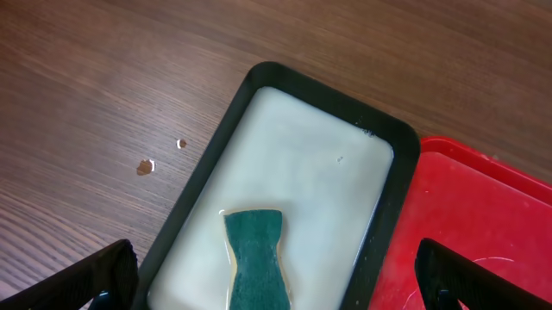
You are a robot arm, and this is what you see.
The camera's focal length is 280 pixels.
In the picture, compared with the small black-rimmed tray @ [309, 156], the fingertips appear lower.
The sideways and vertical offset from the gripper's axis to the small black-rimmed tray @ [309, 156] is 1.4 in right and 2.4 in down.
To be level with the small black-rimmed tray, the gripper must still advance 7.9 in.
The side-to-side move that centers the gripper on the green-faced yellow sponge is 0.8 in left.
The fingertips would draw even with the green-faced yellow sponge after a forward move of 5.0 in.
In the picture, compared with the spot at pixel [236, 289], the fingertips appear higher.
